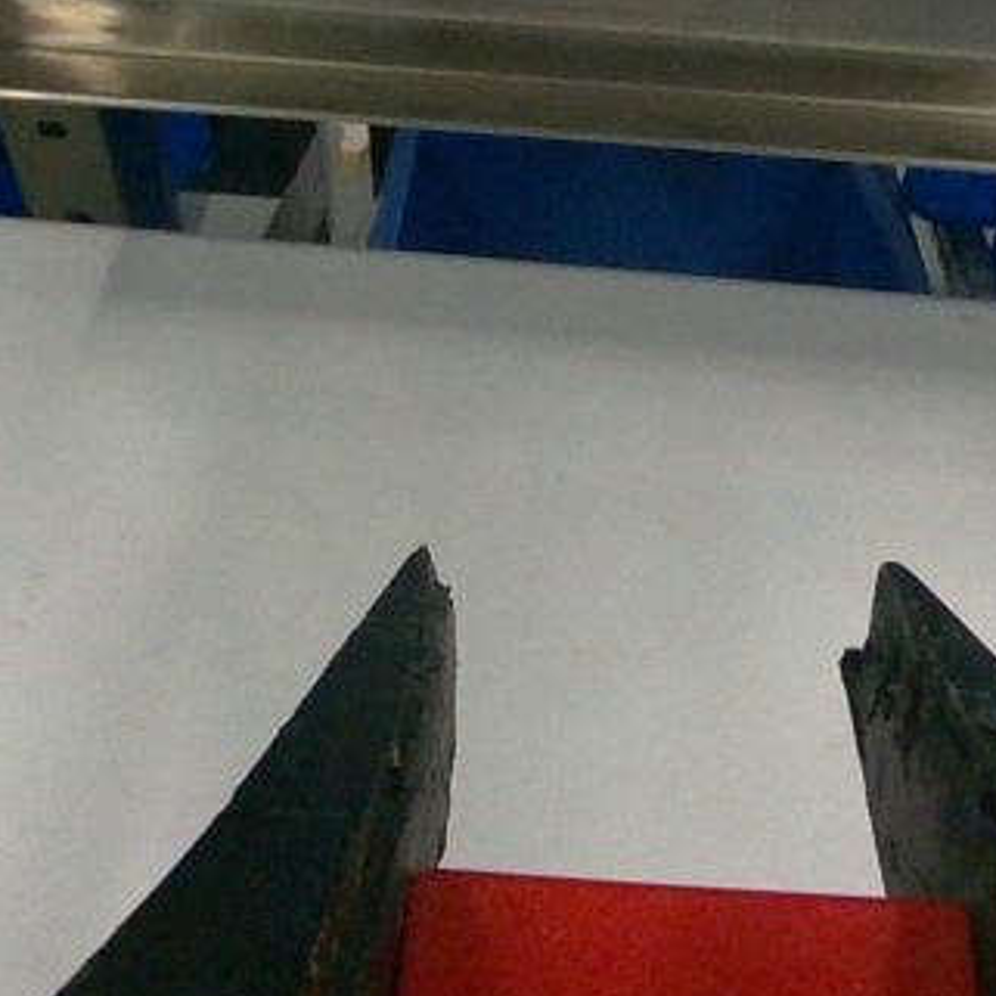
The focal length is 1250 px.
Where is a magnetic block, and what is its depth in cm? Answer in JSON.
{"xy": [690, 960], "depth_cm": 6.8}
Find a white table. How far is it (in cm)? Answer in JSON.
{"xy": [460, 448], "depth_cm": 36.0}
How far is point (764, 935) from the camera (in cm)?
7.0
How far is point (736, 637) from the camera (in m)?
0.319
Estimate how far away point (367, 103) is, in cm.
33.5
